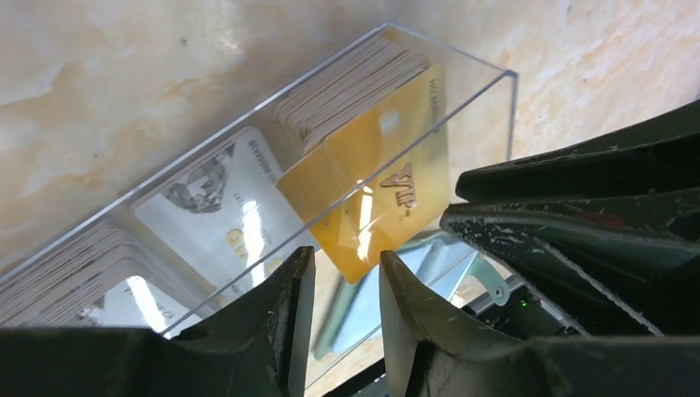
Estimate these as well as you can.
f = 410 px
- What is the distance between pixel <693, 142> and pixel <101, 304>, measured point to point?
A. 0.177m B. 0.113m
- A
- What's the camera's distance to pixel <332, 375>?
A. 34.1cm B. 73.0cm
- A
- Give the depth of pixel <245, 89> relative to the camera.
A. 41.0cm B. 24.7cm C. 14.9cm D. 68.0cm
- C
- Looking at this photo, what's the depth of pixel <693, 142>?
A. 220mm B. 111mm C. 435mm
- B
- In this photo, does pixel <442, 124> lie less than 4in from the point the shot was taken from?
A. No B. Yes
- A
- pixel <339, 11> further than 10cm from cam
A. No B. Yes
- B
